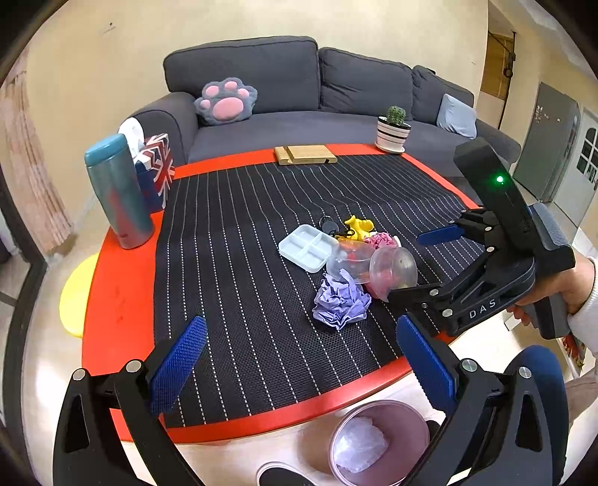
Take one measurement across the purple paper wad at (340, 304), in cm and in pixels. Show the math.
True size ≈ 4.7 cm
Endpoints: (332, 326), (352, 278)
Size in the image = √((352 − 332)² + (326 − 278)²) = 52 px
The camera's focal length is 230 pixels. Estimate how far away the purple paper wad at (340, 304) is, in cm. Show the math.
Distance from the camera = focal length × true size ÷ size in the image = 230 × 4.7 ÷ 52 = 20.8 cm
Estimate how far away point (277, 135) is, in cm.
71.1
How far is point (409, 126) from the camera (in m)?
0.510
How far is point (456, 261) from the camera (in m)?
0.281
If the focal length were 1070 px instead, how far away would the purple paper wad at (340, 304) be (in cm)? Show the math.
Distance from the camera = focal length × true size ÷ size in the image = 1070 × 4.7 ÷ 52 = 96.7 cm
